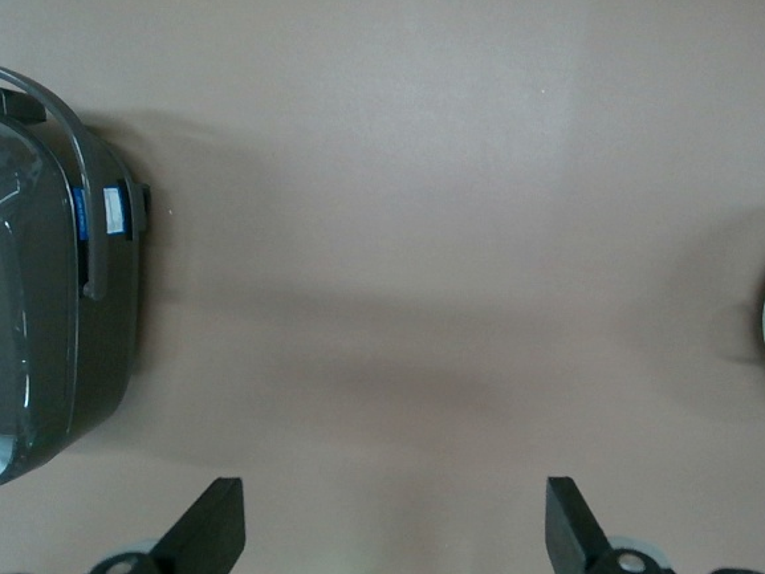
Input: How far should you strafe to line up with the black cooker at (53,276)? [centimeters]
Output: That's 32.0 centimeters to the left.
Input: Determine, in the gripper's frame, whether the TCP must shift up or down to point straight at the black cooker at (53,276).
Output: The gripper should go up.
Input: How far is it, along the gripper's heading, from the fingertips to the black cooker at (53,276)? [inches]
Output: 11.4 inches along the approach axis.
